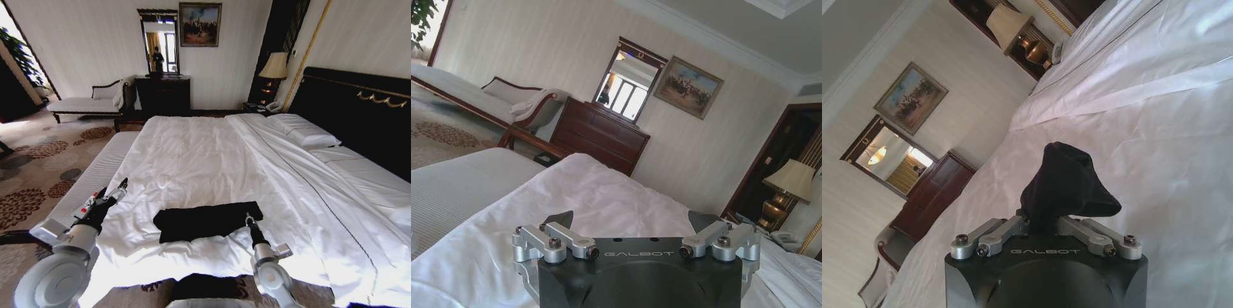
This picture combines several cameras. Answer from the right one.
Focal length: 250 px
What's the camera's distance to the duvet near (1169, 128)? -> 35.1 centimetres
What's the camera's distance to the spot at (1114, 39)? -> 61.2 centimetres
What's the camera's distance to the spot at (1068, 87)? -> 76.5 centimetres
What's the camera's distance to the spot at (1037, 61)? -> 247.3 centimetres
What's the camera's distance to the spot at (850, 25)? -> 270.0 centimetres
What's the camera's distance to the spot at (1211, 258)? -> 20.6 centimetres
